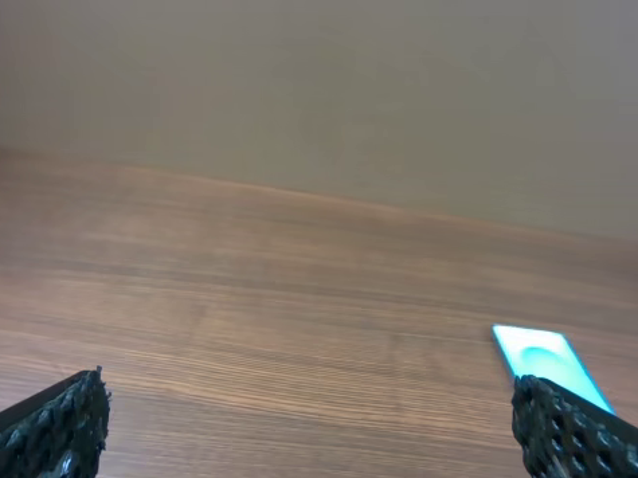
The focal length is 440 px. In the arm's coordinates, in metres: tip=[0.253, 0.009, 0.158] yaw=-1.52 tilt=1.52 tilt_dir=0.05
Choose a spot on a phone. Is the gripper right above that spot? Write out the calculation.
Phone: pixel (537, 351)
Going straight down, the gripper lands: below the image
Offset right in the image ≈ 0.220 m
Offset up in the image ≈ 0.223 m
Image right, in the arm's axes = (cos(yaw), sin(yaw)) = (cos(-1.52), sin(-1.52)) = (0.051, -0.999)
Image up, in the arm's axes = (-sin(yaw), cos(yaw)) = (0.999, 0.051)
Move = offset right * image right + offset up * image up = 0.220 * (0.051, -0.999) + 0.223 * (0.999, 0.051) = (0.234, -0.208) m
New position = tip + move = (0.253, 0.009) + (0.234, -0.208) = (0.487, -0.199) m
Distance to move = sqrt(0.234^2 + (-0.208)^2) = 0.313 m
Lined up (within 0.02 m)? 0.313 >= 0.02, so no
